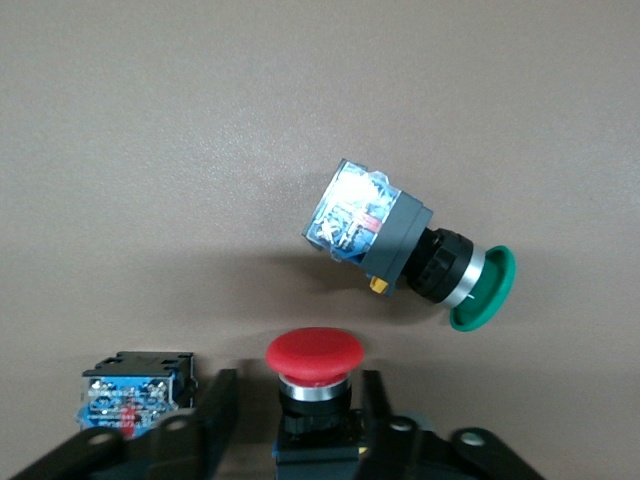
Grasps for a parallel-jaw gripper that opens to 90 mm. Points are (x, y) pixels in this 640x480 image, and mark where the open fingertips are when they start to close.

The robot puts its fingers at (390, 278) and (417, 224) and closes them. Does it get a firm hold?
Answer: No

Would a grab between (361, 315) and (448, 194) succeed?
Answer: Yes

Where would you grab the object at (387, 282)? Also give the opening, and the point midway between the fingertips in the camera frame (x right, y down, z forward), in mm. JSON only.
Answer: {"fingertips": [[360, 308], [430, 185]], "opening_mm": 61, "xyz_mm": [31, 1, 167]}

